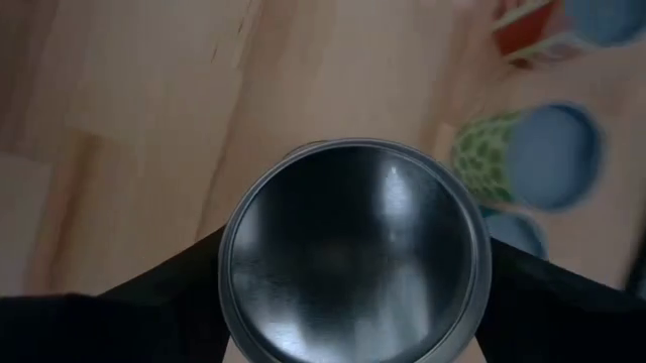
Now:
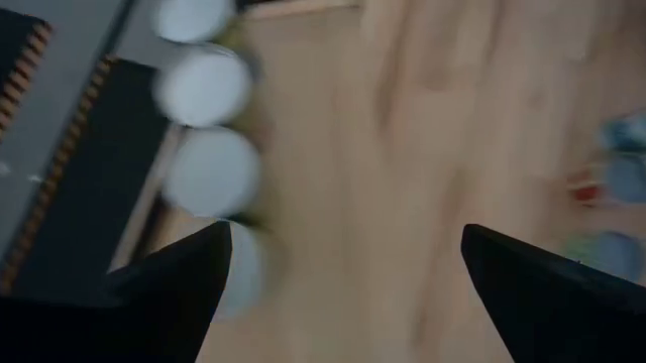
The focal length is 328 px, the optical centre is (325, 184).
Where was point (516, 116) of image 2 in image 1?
out of view
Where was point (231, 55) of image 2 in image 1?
out of view
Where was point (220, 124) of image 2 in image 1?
out of view
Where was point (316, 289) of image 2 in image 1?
out of view
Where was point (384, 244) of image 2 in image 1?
out of view
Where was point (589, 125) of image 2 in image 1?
out of view
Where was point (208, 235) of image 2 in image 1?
on the gripper
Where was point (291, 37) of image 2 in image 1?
out of view
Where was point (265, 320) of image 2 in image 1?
out of view
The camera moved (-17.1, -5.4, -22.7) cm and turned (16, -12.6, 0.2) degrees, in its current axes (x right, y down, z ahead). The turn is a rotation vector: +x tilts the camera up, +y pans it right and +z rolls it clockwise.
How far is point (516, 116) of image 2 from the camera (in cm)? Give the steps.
Match in image 1: out of view, so can't triangulate
Depth by eye: about 47.4 cm
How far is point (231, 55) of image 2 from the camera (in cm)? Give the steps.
Match in image 1: out of view, so can't triangulate
Depth by eye: about 24.6 cm
